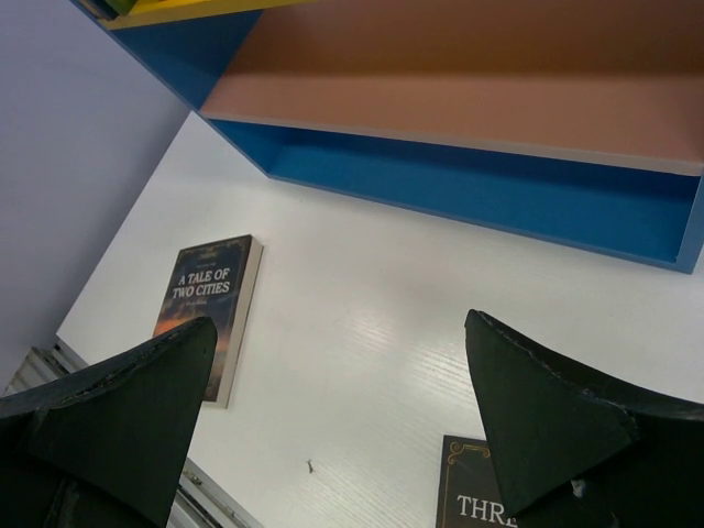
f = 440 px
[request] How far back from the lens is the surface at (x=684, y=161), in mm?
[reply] approximately 231 mm
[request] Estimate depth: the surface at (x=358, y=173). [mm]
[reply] approximately 526 mm
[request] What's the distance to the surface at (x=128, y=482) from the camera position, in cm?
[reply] approximately 9.2 cm
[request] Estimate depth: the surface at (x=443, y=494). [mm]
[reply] approximately 342 mm
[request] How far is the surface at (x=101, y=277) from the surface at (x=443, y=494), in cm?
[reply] approximately 65.6 cm
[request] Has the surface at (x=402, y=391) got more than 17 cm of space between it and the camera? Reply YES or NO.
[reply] YES
